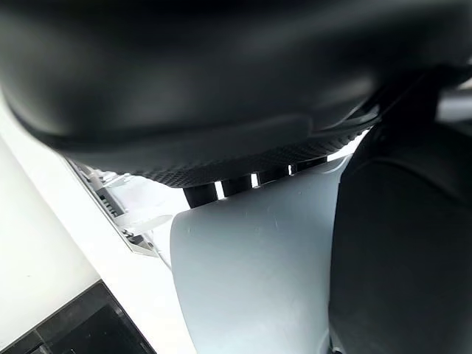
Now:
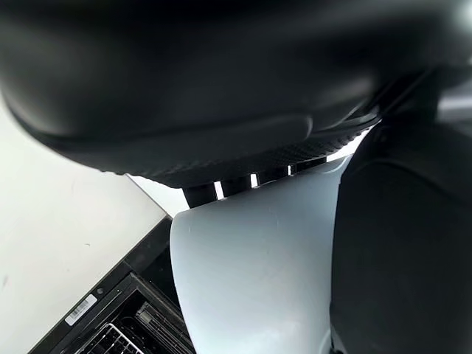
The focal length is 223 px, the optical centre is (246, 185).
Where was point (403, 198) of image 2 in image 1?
on the gripper
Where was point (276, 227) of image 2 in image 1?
moved
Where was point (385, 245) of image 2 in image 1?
on the gripper
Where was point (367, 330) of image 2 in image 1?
on the gripper
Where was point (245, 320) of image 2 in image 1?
out of view
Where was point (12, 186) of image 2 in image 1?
out of view
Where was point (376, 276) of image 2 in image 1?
on the gripper
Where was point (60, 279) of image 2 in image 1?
out of view
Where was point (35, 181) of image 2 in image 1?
out of view
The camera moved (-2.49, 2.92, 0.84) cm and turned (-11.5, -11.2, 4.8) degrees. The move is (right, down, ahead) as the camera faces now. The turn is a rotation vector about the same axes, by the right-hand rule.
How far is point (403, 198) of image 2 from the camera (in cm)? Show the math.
Match in image 1: it moves with the camera, so can't triangulate
Depth by eye ≈ 5.7 cm
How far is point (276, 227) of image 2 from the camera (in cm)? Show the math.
Match in image 1: it moved, so can't triangulate
Depth by eye ≈ 8.1 cm
